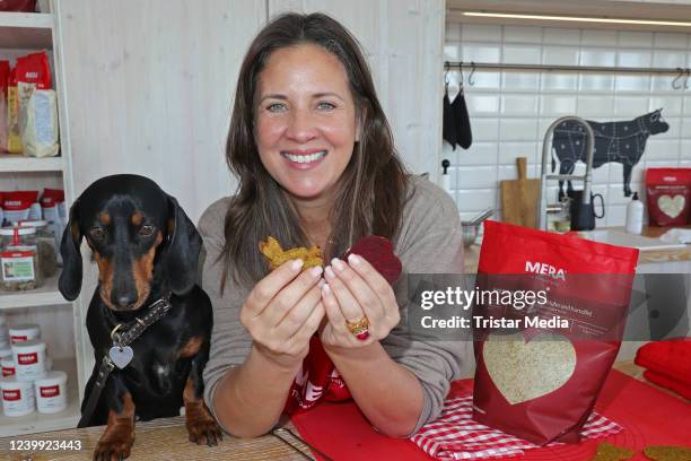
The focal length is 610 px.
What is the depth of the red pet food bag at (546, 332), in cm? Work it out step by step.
Endpoints: (570, 234), (534, 443)
Physical span: about 28.6 cm
Apparent span = sqrt((570 - 534)^2 + (443 - 234)^2) = 212 px
Distance = focal length * physical span / apparent span = 610 * 28.6 / 212 = 82.3 cm
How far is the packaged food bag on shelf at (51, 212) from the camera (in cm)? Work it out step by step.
Endpoints: (51, 188), (58, 244)
Physical span: about 17.5 cm
Apparent span = sqrt((58 - 51)^2 + (244 - 188)^2) = 56 px
Distance = focal length * physical span / apparent span = 610 * 17.5 / 56 = 190.6 cm
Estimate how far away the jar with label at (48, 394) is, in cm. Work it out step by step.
Endpoints: (50, 371), (50, 413)
Physical span: about 12.1 cm
Apparent span = 413 - 371 = 42 px
Distance = focal length * physical span / apparent span = 610 * 12.1 / 42 = 175.7 cm
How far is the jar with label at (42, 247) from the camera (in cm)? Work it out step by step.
Endpoints: (16, 224), (56, 272)
Physical span: about 18.1 cm
Apparent span = sqrt((56 - 16)^2 + (272 - 224)^2) = 62 px
Distance = focal length * physical span / apparent span = 610 * 18.1 / 62 = 178.1 cm
